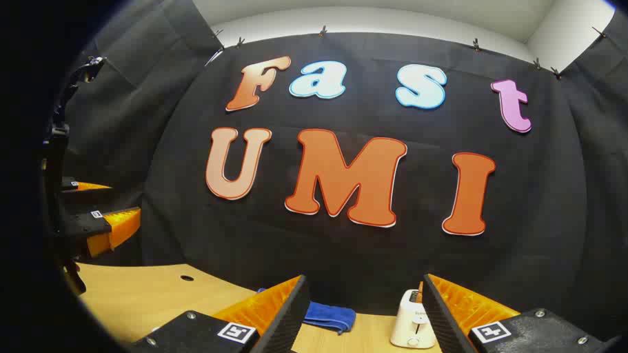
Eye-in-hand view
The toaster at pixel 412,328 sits 35.6 centimetres from the camera.
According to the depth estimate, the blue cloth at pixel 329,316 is 52.1 centimetres from the camera.
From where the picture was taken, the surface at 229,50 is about 111.7 centimetres away.
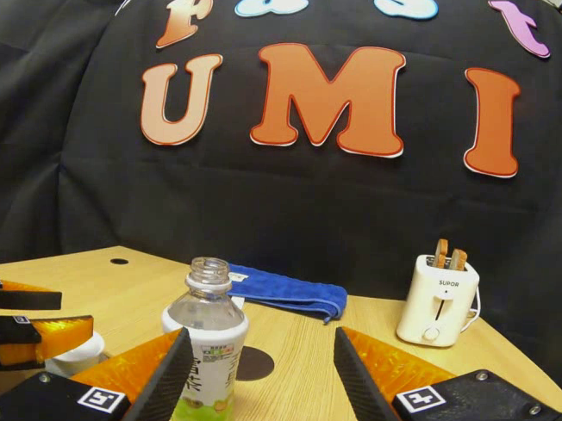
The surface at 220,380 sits 15.8 centimetres from the camera.
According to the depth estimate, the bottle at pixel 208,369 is 15.1 centimetres from the camera.
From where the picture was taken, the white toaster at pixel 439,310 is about 36.3 centimetres away.
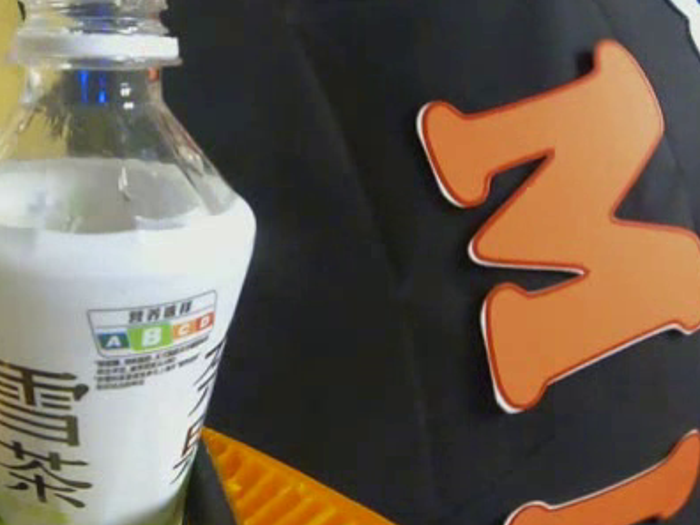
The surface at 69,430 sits 8.2 centimetres from the camera.
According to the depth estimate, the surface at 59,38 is 7.2 centimetres from the camera.
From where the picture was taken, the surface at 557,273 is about 55.1 centimetres away.
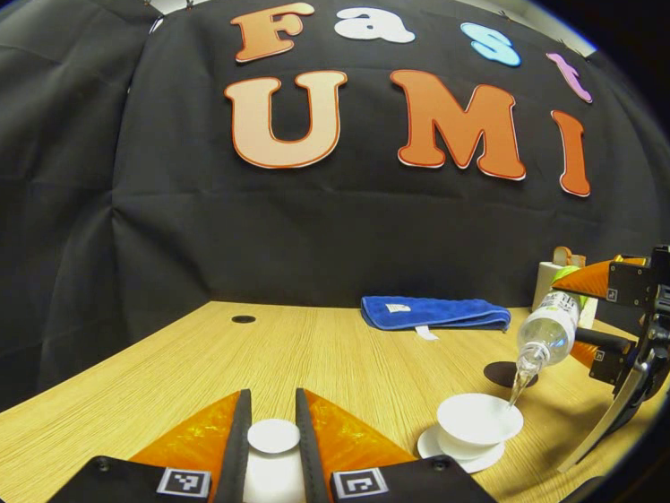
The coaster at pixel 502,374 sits 36.1 centimetres from the camera.
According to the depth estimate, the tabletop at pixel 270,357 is 41.7 centimetres from the camera.
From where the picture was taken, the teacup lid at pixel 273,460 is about 8.0 centimetres away.
